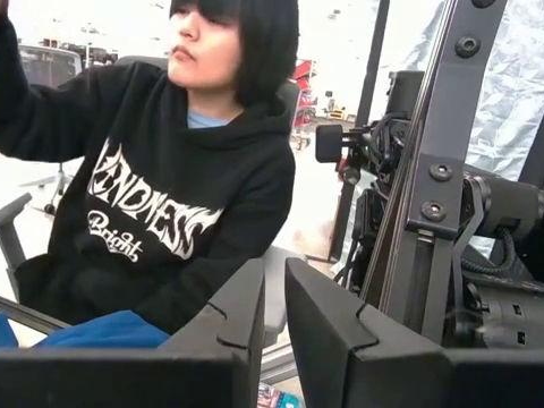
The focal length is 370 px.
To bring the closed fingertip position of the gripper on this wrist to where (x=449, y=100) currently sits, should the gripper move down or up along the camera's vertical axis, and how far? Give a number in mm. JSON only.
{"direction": "up", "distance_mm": 66}

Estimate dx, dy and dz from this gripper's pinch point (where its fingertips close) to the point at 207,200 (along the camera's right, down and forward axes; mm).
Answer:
(-83, -25, 351)

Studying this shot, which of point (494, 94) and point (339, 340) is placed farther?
point (494, 94)

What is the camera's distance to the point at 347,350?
6.1 centimetres

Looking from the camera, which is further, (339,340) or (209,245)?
(209,245)

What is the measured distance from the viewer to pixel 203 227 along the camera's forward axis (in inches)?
17.93

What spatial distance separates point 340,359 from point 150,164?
0.456 metres

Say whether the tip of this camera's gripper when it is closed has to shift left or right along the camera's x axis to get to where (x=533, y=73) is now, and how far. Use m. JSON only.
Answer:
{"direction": "right", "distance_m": 1.022}

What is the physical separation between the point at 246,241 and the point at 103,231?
187 mm

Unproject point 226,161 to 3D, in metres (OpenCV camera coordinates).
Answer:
(-0.060, -0.055, 0.472)

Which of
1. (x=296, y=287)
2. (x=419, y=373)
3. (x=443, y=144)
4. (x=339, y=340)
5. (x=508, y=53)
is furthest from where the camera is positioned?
(x=508, y=53)

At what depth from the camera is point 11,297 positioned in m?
0.400

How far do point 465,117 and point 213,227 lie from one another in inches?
13.44

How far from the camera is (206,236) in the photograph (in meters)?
0.459

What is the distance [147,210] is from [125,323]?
0.185m

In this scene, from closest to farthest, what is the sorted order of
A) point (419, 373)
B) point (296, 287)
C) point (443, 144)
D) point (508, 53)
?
point (419, 373) → point (296, 287) → point (443, 144) → point (508, 53)

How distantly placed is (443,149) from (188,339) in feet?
0.471

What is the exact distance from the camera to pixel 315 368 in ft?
0.257

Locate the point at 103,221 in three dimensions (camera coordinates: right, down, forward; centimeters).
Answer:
(-22.2, 2.3, 46.5)

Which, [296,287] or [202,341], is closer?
[202,341]

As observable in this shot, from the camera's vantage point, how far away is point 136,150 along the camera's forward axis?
48.5 centimetres

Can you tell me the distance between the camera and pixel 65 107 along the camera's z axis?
47.9 cm

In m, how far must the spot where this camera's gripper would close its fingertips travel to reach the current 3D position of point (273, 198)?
0.370

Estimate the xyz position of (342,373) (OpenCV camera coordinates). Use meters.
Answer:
(0.012, 0.029, 0.064)

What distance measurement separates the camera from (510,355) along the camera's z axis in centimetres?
3.7

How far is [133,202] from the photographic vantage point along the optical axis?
1.529ft
